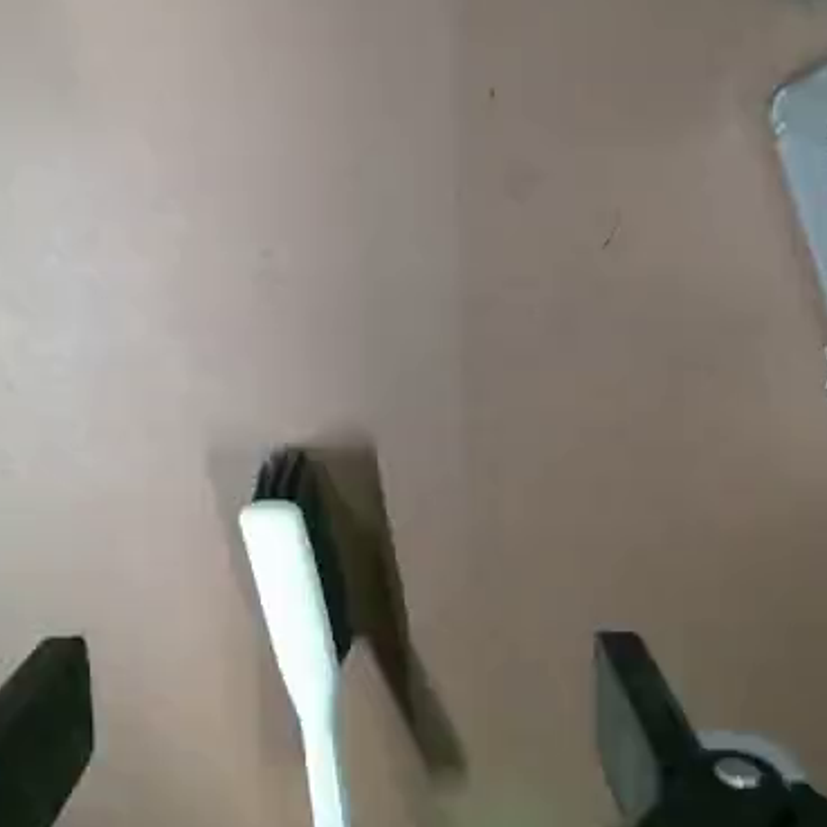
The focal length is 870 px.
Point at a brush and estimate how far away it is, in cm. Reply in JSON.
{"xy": [288, 535], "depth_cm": 50.2}
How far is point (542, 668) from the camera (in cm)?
57.6
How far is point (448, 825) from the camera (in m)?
0.637
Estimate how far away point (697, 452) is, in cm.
50.8
